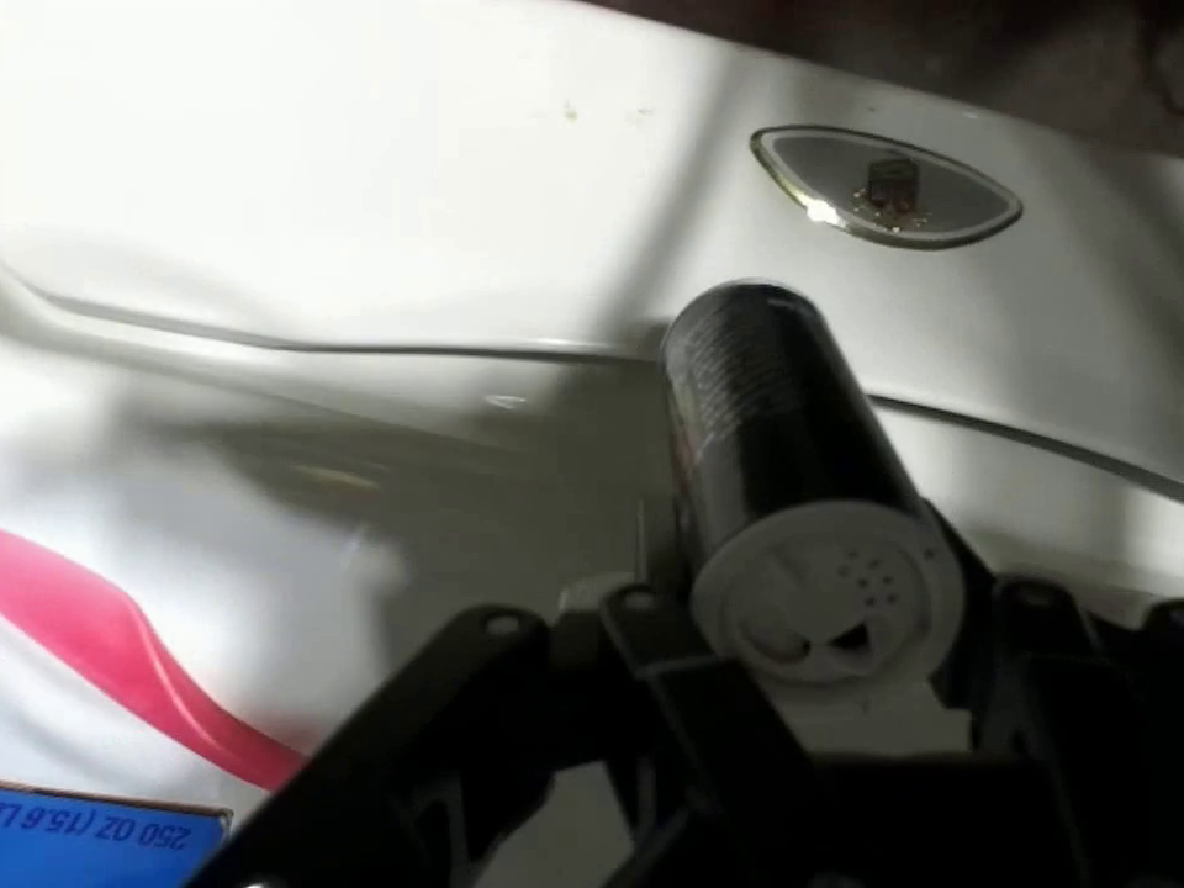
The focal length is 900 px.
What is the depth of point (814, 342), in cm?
17.7
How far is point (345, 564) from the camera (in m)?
0.270
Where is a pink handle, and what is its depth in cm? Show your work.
Position in the image: (82, 618)
Edges: (75, 672), (130, 598)
Apparent size = sqrt((130 - 75)^2 + (672 - 598)^2) = 92 px
True size: about 2.5 cm
Depth = focal length * true size / apparent size = 900 * 2.5 / 92 = 24.5 cm
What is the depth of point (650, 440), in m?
0.276
